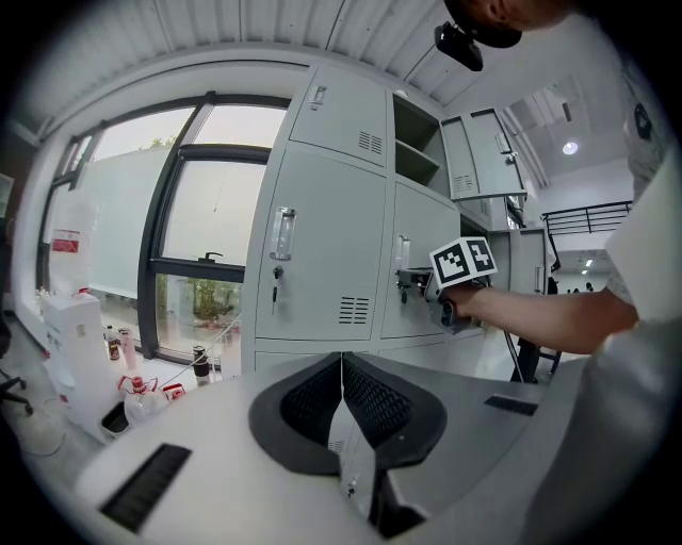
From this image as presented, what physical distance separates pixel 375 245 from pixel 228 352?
3.070 feet

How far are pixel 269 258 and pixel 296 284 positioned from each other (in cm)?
7.7

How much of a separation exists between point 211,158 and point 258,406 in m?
1.476

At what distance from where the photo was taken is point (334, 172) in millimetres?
341

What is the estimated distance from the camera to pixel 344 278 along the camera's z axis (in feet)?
1.156

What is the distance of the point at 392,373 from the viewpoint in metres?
0.079

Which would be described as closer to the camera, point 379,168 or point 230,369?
point 379,168

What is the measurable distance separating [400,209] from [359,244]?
158 millimetres

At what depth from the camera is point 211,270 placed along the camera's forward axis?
86.0cm

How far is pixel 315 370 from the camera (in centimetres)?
8.3

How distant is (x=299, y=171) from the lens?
1.041 feet

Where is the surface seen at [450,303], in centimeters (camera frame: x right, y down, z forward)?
(20.5, 5.5, 26.3)

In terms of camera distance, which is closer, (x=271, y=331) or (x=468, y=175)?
(x=271, y=331)

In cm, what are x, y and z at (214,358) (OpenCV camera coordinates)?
(-75.0, 50.3, 75.4)

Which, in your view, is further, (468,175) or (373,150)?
(468,175)

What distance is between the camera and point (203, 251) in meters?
0.867

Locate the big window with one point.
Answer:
(209, 254)

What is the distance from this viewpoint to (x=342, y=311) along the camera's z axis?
352mm
